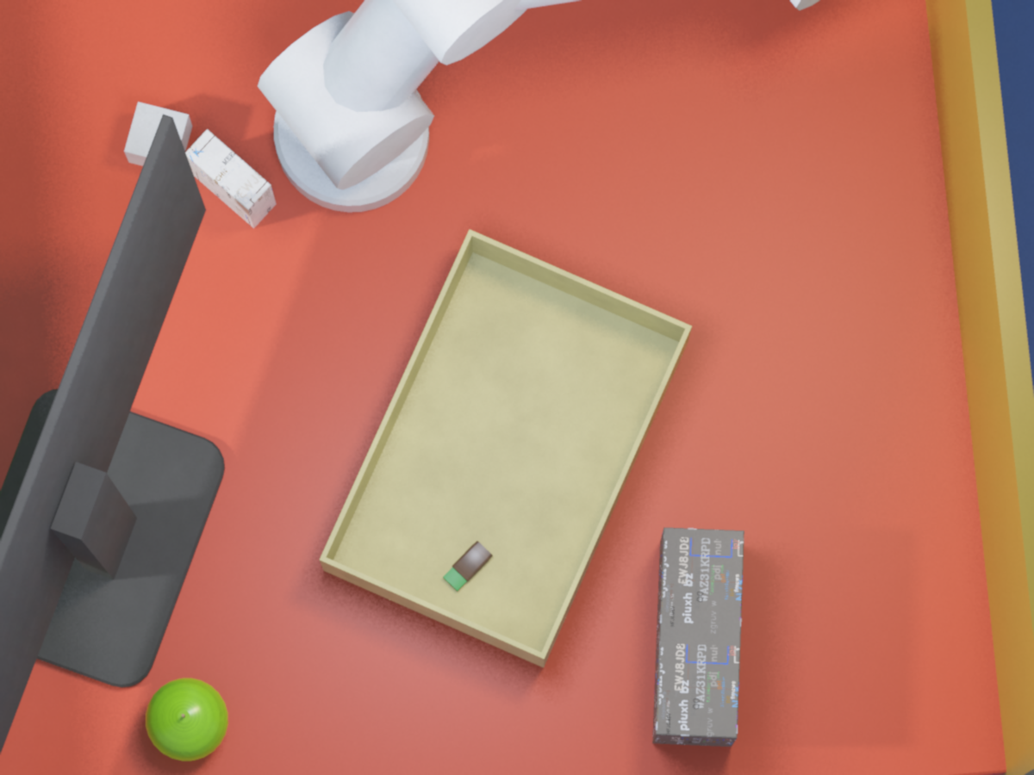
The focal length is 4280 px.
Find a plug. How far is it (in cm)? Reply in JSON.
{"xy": [468, 566], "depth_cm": 355.0}
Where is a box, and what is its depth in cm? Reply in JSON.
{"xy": [698, 637], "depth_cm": 345.5}
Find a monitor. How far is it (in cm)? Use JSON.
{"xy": [67, 514], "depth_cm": 328.5}
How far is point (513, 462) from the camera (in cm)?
357.1
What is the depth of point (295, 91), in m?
3.444
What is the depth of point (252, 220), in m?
3.575
